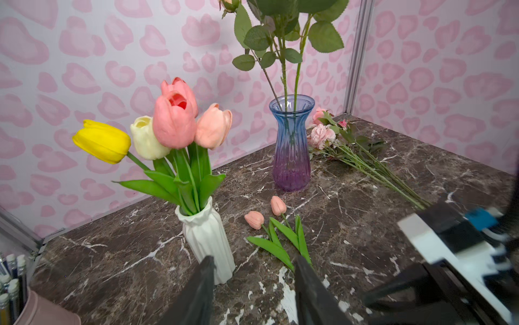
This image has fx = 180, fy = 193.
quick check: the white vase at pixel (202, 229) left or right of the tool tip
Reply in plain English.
Relative to my fingers, the white vase at pixel (202, 229) is on my left.
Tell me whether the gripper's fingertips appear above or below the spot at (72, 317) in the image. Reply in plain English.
The gripper's fingertips appear above the spot at (72, 317) in the image.
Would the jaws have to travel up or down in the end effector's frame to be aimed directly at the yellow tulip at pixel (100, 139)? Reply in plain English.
For pointing at the yellow tulip at pixel (100, 139), the required vertical shift in the end effector's frame is up.
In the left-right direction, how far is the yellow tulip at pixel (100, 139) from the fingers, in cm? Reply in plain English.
Taken left-right from the claw, the yellow tulip at pixel (100, 139) is located 14.8 cm left.
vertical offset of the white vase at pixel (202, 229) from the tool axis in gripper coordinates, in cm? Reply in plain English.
In gripper coordinates, the vertical correction needed to align with the white vase at pixel (202, 229) is 10.8 cm down.
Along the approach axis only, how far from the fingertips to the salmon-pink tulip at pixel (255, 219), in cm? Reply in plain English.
The forward offset of the salmon-pink tulip at pixel (255, 219) from the gripper's fingertips along the approach axis is 25.4 cm.
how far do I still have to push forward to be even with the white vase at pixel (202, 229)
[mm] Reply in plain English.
For the fingertips to be even with the white vase at pixel (202, 229), the arm must advance 127 mm.
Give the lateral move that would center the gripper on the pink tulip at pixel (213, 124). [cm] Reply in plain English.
The sideways correction needed to align the end effector with the pink tulip at pixel (213, 124) is 3.9 cm left.
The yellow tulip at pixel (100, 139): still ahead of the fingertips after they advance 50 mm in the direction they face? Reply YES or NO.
YES
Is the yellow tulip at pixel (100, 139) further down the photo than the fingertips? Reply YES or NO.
NO.
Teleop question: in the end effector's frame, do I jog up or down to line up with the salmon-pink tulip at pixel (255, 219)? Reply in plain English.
To aim directly at the salmon-pink tulip at pixel (255, 219), the end effector must shift, in its own frame, down.
